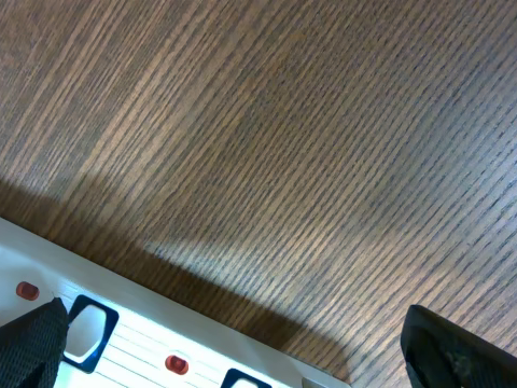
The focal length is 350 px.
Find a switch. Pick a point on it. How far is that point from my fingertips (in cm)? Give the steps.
Where the fingertips would meet: at (233, 321), depth: about 9.5 cm
Switch: at (85, 330), depth: about 11.2 cm
Forward = object depth - fingertip depth = 11.2 - 9.5 = 1.7 cm
Right of the fingertips: about -4.8 cm
Down from the fingertips: about 0.9 cm
Straight-line distance = sqrt(forward^2 + right^2 + down^2) = sqrt(1.7^2 + (-4.8)^2 + 0.9^2) = 5.2 cm
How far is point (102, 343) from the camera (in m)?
0.112
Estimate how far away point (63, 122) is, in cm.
12.8
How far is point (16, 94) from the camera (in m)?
0.129
